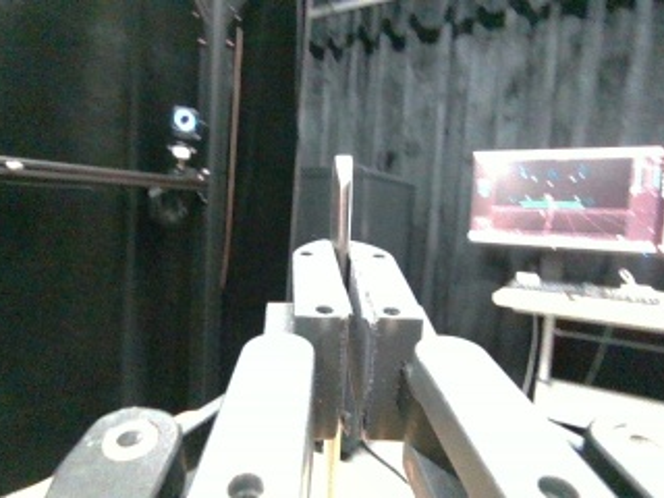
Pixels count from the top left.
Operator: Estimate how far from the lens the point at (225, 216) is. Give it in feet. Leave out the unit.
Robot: 5.2
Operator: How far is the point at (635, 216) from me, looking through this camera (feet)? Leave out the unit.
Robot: 5.2
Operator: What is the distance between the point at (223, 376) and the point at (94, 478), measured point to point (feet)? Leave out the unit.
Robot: 5.6
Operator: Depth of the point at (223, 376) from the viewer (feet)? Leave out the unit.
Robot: 5.4
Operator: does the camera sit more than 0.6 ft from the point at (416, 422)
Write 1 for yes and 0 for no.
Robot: 0
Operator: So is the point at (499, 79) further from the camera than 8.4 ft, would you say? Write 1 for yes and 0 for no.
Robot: 0
